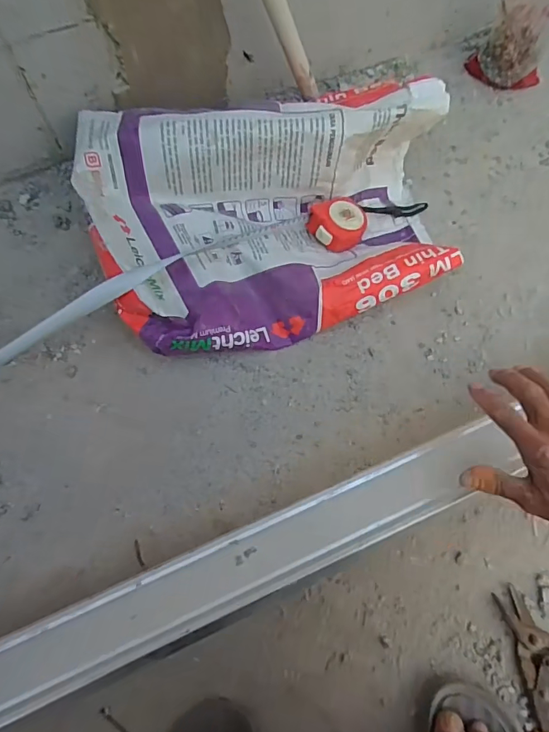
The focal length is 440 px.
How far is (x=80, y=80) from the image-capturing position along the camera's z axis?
0.59 m

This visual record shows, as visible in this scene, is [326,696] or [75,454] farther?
[75,454]

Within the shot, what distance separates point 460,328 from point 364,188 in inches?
10.37

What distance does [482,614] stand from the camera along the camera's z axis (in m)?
0.52

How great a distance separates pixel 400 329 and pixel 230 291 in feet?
0.83

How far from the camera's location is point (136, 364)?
1.985 ft

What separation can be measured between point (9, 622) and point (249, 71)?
2.700 feet

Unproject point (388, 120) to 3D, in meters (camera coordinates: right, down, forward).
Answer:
(0.153, -0.331, 0.593)

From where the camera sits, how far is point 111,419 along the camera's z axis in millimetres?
583

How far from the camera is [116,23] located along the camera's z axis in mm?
544

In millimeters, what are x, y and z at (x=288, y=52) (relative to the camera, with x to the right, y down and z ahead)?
(18, -423, 595)

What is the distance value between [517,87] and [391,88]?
33.7 centimetres

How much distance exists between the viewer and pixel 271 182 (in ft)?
2.08

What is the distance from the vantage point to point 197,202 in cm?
63.6

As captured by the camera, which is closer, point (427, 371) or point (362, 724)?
point (362, 724)

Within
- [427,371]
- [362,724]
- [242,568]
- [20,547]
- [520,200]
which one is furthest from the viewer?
[520,200]

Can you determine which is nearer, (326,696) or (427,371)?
(326,696)

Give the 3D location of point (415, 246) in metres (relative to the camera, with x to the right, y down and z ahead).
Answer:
(0.199, -0.169, 0.621)

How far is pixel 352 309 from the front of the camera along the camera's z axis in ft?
1.97

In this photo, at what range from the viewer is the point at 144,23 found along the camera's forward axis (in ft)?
1.80

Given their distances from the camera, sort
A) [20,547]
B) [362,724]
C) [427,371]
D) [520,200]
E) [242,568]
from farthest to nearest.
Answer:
[520,200] → [427,371] → [20,547] → [362,724] → [242,568]

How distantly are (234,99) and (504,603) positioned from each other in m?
0.82

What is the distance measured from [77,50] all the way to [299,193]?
1.101 ft
